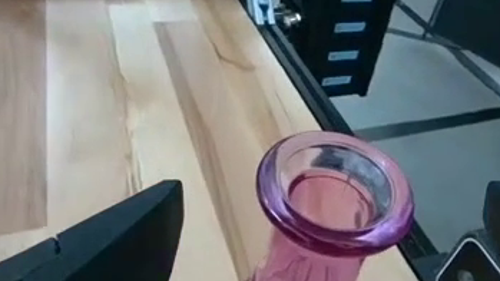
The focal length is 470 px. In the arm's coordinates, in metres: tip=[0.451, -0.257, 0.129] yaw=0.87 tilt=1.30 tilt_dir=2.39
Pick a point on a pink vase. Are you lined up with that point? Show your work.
Pink vase: pixel (334, 197)
Where the gripper would land, going straight down: (341, 202)
Gap right in the image: about -0.004 m
Gap up in the image: about -0.005 m
Image right, in the arm's axes = (cos(yaw), sin(yaw)) = (cos(0.87), sin(0.87)) = (0.645, 0.764)
Image up, in the arm's axes = (-sin(yaw), cos(yaw)) = (-0.764, 0.645)
Move = gap right * image right + gap up * image up = -0.004 * (0.645, 0.764) + (-0.005) * (-0.764, 0.645) = (0.001, -0.006) m
Goal = tip + move = (0.451, -0.257) + (0.001, -0.006) = (0.452, -0.263) m
Length of the move = sqrt(0.001^2 + (-0.006)^2) = 0.006 m
Lined up (within 0.02 m)? 0.006 < 0.02, so yes
